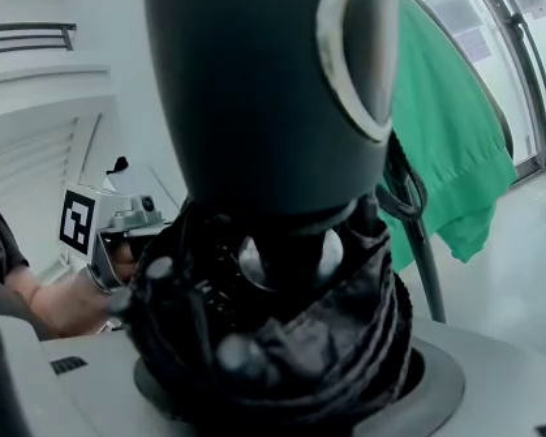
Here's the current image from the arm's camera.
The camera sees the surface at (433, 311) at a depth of 23 cm.
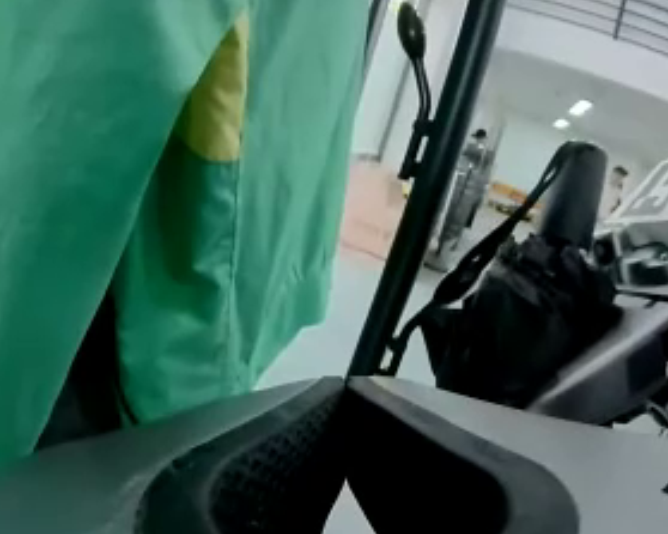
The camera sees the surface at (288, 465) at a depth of 9 cm.
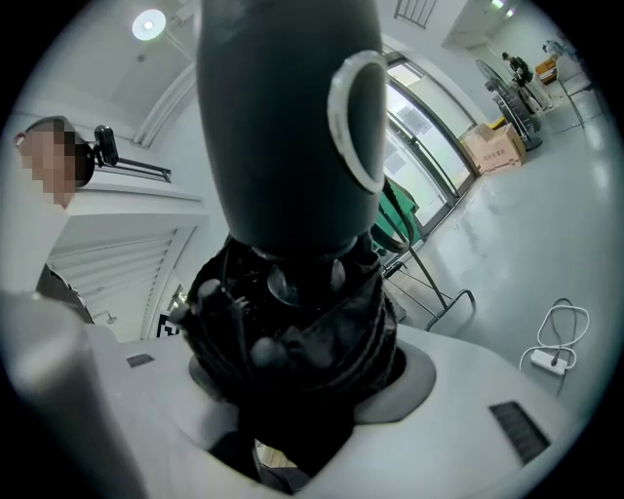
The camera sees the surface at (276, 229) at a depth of 7 cm.
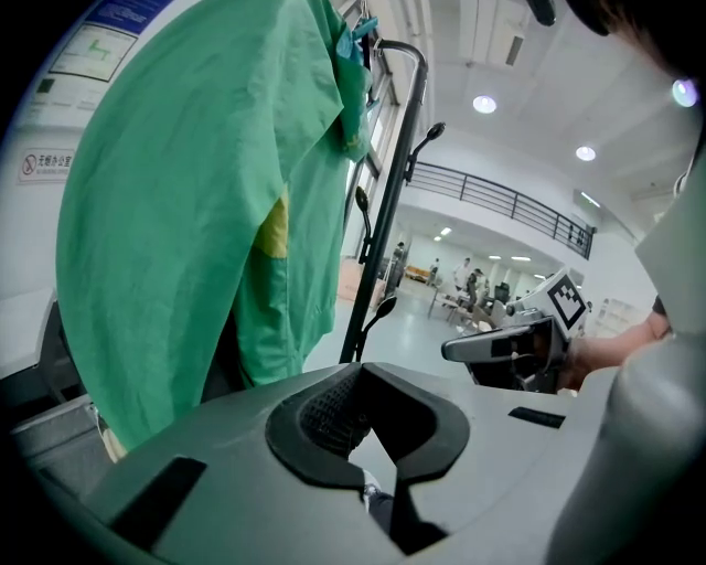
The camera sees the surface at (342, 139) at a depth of 25 cm.
